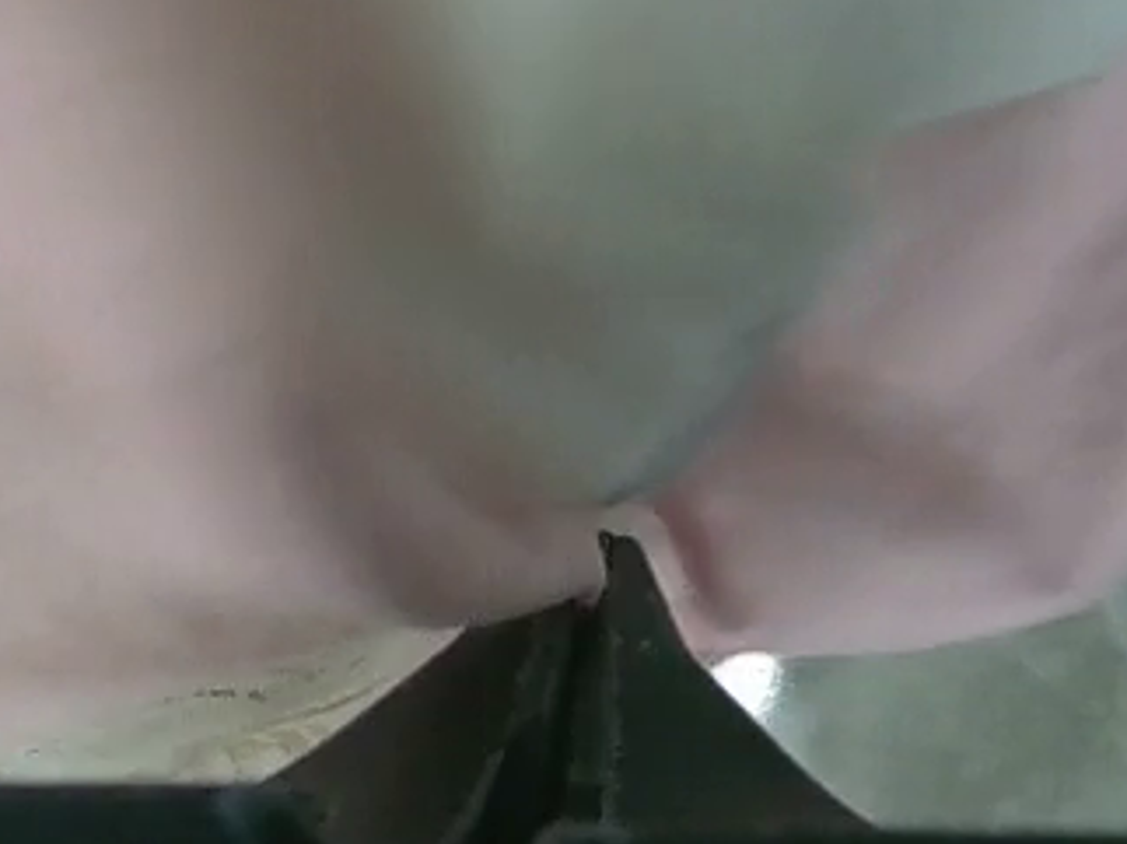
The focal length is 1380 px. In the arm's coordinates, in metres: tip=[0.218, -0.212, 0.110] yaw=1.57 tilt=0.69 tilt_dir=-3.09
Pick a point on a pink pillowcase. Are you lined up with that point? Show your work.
Pink pillowcase: at (1076, 320)
Where the gripper would land if lowered straight down: (635, 422)
Offset right in the image: about 0.073 m
Offset up in the image: about 0.015 m
Image right, in the arm's axes = (cos(yaw), sin(yaw)) = (cos(1.57), sin(1.57)) = (0.001, 1.000)
Image up, in the arm's axes = (-sin(yaw), cos(yaw)) = (-1.000, 0.001)
Move = offset right * image right + offset up * image up = 0.073 * (0.001, 1.000) + 0.015 * (-1.000, 0.001) = (-0.015, 0.073) m
Target = tip + move = (0.218, -0.212) + (-0.015, 0.073) = (0.203, -0.139) m
Distance to move = sqrt((-0.015)^2 + 0.073^2) = 0.075 m
Lined up (within 0.02 m)? 0.075 >= 0.02, so no
